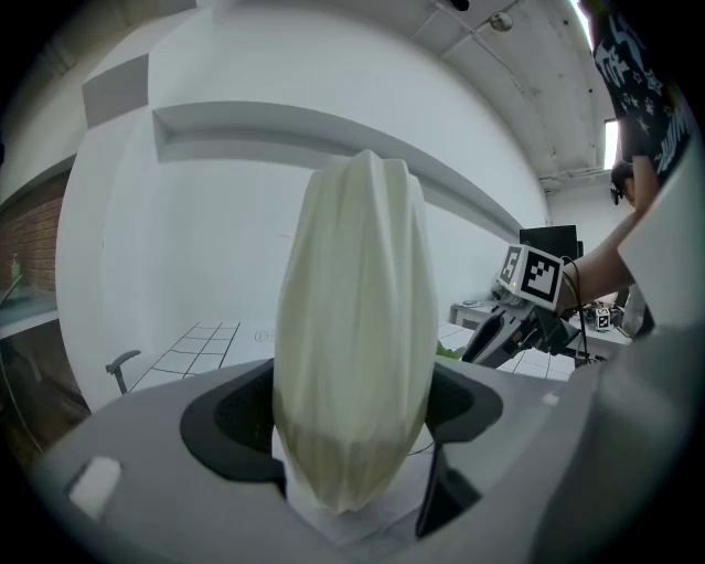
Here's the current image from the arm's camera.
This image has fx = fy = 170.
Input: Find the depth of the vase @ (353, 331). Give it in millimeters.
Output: Roughly 69 mm.
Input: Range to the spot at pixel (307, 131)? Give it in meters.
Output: Roughly 0.521 m.
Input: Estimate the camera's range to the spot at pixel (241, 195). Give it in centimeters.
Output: Roughly 49.6 cm.
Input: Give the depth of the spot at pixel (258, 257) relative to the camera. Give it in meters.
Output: Roughly 0.545 m.
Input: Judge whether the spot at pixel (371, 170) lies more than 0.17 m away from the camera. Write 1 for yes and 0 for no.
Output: 0
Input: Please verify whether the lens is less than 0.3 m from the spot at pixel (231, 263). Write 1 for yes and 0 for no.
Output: 0
